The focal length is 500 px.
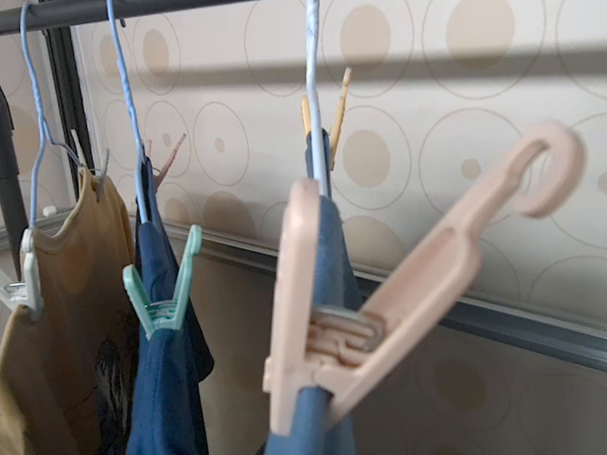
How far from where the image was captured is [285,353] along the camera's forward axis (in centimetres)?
9.2

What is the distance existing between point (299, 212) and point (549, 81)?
391 mm

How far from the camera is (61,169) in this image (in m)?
0.843

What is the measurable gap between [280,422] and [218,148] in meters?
0.592

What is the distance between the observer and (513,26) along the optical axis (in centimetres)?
40.8

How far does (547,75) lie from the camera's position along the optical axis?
1.321 feet

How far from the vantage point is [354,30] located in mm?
493

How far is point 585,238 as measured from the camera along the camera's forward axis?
0.421 meters

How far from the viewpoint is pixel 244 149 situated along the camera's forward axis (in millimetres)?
631

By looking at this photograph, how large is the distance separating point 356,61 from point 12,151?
14.15 inches

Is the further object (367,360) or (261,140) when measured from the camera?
(261,140)

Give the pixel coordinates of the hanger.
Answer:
[312,24]

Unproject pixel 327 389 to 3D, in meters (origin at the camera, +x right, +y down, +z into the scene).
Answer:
(0.005, 0.029, 0.096)

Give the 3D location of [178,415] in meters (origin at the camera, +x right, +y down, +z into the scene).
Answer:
(-0.058, 0.081, 0.229)

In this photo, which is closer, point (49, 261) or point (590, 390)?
point (49, 261)

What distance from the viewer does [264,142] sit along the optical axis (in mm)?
608

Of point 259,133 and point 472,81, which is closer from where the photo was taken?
point 472,81

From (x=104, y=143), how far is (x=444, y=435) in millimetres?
657
